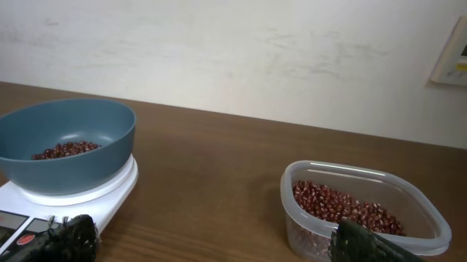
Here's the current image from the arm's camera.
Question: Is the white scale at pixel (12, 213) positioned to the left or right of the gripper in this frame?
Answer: left

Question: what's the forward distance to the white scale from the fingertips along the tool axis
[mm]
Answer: 148

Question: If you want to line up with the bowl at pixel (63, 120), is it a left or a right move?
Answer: left

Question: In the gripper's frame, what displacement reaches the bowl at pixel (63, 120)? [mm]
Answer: left: 232, down: 60 and forward: 278

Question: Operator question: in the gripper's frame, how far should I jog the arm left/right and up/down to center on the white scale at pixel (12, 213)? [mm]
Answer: left: 234 and down: 124

